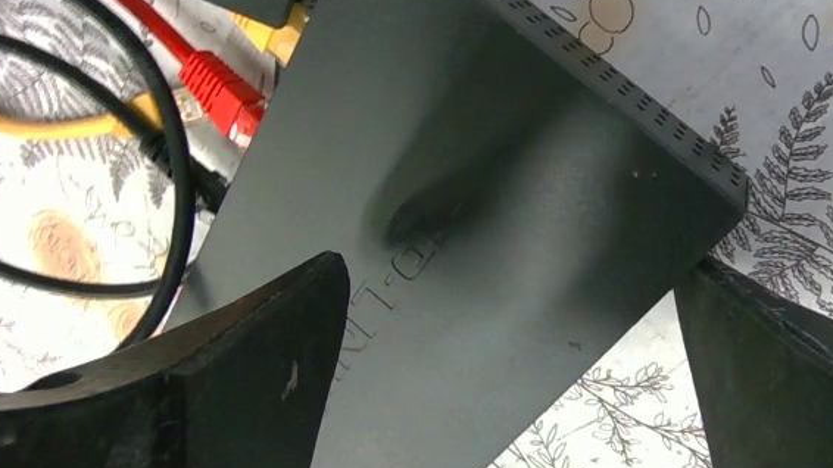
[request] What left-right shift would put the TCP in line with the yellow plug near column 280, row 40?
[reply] 0.058 meters to the left, more or less.
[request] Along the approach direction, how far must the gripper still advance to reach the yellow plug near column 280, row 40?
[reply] Approximately 0.050 meters.
